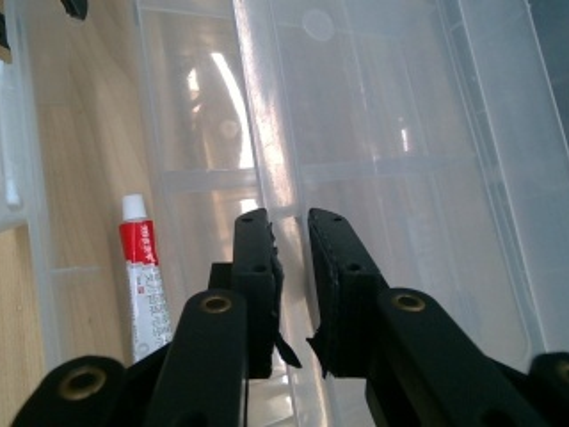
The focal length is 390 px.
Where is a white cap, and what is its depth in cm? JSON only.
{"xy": [134, 209], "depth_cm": 24.3}
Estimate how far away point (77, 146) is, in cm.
25.7
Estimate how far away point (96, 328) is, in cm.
23.9
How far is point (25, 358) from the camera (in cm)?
22.1
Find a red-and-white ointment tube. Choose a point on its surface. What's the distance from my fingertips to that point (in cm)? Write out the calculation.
Where the fingertips would meet: at (285, 236), depth ≈ 11.2 cm
Red-and-white ointment tube: at (150, 315), depth ≈ 23.6 cm
Ahead = object depth − fingertip depth = 23.6 − 11.2 = 12.4 cm
Right of the fingertips ≈ -7.3 cm
Down from the fingertips ≈ 5.6 cm
Straight-line distance = √(ahead² + right² + down²) = √(12.4² + (-7.3)² + 5.6²) = 15.4 cm
